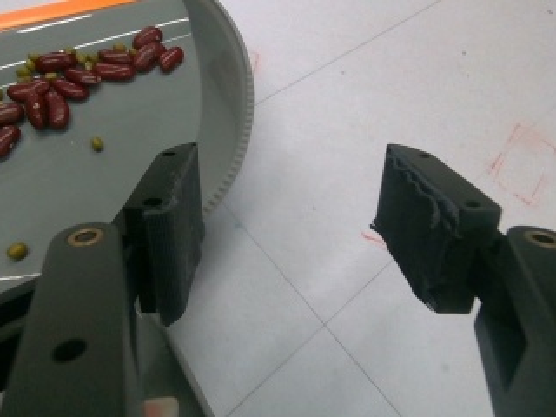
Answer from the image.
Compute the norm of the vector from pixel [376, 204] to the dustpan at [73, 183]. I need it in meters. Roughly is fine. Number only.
0.12

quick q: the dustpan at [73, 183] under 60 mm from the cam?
nope

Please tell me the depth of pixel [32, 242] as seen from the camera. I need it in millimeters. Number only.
132

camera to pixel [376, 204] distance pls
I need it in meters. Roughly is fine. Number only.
0.16

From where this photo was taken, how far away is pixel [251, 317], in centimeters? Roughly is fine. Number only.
13

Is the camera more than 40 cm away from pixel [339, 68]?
nope

